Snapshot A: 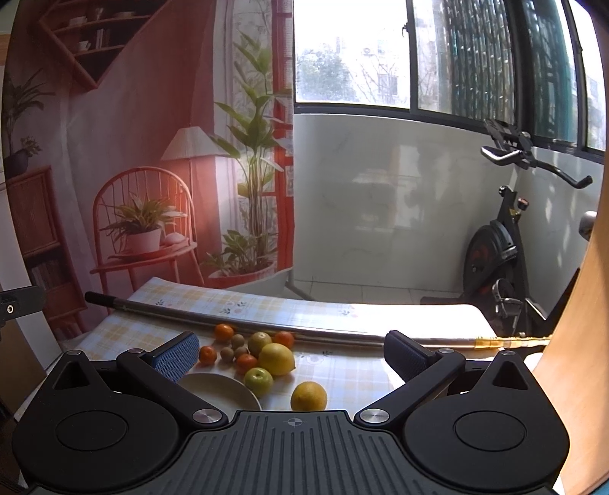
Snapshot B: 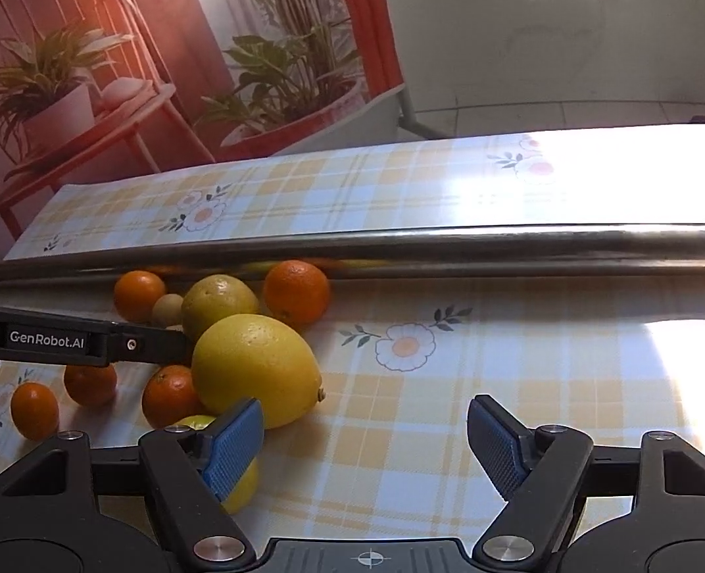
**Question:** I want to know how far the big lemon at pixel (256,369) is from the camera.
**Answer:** 0.209 m

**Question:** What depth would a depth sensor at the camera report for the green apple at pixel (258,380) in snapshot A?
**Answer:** 0.415 m

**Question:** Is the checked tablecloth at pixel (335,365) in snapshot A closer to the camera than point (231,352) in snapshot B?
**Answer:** no

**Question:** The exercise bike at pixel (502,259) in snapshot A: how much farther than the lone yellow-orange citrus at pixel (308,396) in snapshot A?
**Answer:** 0.578 m

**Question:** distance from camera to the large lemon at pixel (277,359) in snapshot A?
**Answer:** 0.455 m

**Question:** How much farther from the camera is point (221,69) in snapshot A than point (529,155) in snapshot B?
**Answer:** 0.571 m

